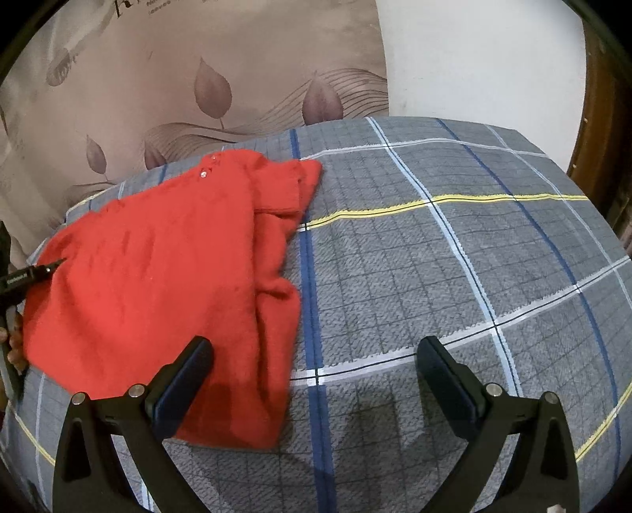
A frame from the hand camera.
- At what distance from the camera does the spot at [192, 434] appear in millimeters? Answer in JSON.
- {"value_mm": 84}
- Could you estimate how far the small red fuzzy sweater located at [158, 276] is from the camera in millimeters? Answer in JSON.
- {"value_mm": 152}
- Straight-line distance, the grey checked bedcover located at [435, 276] to the small red fuzzy sweater located at [158, 276] in millimeters? Answer in JSON.
- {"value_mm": 189}
- What's the length of the vector from the spot at [255, 269] to the spot at [339, 263] in millimeters? Answer in JSON.
- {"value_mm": 52}
- depth of the grey checked bedcover located at [435, 276]
(Unit: millimeters) Answer in JSON.
- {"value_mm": 135}
- From where the camera is, is the spot at [213, 391] the more distant one compared to the spot at [456, 234]? Answer in JSON.
- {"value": false}
- How much farther from the camera is the spot at [339, 263] than the spot at [251, 335] in millimeters? Answer in JSON.
- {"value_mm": 39}
- Work out how far the spot at [255, 269] is from the camera's viewpoint. (Unit: millimeters) Answer in JSON.
- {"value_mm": 139}
